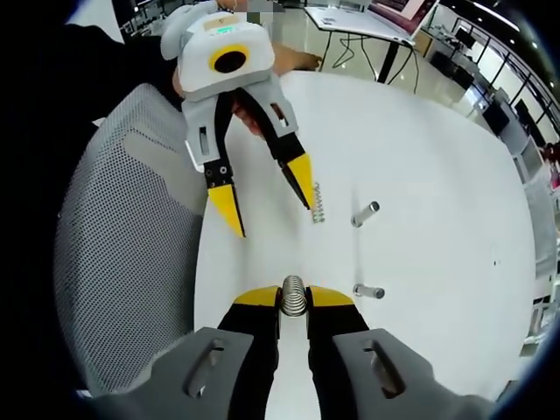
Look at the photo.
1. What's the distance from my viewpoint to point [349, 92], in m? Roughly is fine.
0.35
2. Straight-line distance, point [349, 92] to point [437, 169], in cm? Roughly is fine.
26
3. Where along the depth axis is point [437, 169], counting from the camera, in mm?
274
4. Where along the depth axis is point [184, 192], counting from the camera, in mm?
239
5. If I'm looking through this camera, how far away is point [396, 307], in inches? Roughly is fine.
7
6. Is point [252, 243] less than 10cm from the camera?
No.
